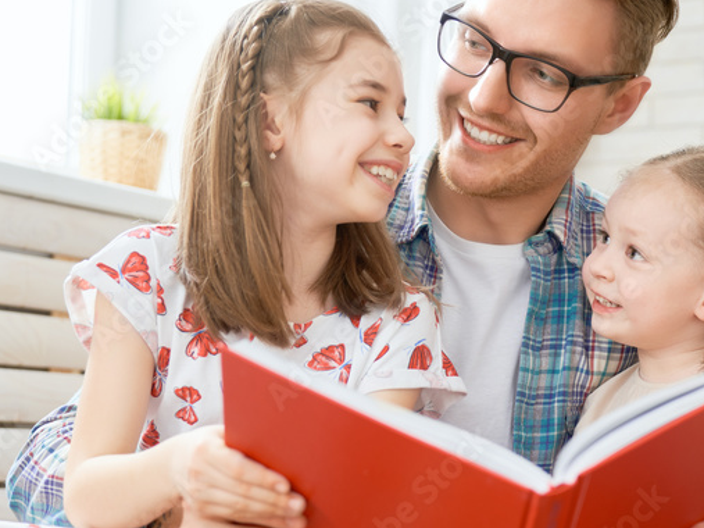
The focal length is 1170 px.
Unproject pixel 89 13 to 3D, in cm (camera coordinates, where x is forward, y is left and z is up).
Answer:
(271, 59, 57)

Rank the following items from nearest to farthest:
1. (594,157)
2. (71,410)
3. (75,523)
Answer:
1. (75,523)
2. (71,410)
3. (594,157)

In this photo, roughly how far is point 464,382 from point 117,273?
475 millimetres

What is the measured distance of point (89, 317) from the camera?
1.28 meters

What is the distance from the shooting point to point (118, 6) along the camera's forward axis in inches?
110

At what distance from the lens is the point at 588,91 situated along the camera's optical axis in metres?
1.59

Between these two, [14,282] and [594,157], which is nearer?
[14,282]

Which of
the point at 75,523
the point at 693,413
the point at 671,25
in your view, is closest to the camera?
the point at 693,413

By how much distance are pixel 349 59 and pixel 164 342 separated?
0.38 meters

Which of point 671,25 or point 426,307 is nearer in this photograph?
point 426,307

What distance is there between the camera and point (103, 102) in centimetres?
237

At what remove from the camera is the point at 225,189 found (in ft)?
4.24

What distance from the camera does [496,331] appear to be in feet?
5.02

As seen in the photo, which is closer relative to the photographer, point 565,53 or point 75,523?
point 75,523

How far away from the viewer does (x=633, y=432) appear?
0.86m

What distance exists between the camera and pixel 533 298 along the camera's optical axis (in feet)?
4.95

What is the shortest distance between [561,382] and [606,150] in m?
2.10

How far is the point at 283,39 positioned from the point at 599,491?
692 millimetres

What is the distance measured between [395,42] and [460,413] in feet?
4.32

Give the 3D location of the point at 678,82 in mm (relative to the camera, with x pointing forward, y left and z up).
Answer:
(3328, -949, 529)

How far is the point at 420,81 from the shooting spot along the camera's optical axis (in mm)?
2754

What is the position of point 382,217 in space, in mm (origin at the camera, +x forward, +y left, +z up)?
(1340, -35, 53)

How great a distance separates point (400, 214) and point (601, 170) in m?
2.06
